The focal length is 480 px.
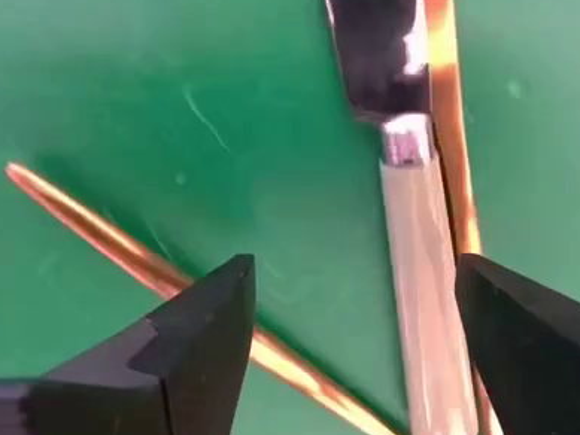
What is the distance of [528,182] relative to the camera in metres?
0.119

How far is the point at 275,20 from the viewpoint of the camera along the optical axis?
99 millimetres

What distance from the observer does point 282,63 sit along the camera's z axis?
0.103 m

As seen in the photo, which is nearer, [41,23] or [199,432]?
[199,432]

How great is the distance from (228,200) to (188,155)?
14 mm

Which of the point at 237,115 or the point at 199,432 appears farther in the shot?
the point at 237,115

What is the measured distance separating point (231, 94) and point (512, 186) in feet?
0.239

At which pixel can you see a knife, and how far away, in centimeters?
(403, 200), 11.4 centimeters

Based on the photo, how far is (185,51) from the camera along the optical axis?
0.103 meters

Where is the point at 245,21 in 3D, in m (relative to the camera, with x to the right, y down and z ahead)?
(-0.009, -0.041, 0.100)

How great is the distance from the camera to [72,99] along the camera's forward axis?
0.354 ft

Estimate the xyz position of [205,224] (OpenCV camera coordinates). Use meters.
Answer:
(-0.021, 0.002, 0.123)

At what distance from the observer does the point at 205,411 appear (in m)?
0.073

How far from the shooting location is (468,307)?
0.326 ft

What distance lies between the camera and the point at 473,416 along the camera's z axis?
147 millimetres

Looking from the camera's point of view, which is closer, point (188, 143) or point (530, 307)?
point (530, 307)

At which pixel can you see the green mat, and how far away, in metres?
(29, 67), 0.105 metres

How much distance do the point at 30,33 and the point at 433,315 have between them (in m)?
0.115
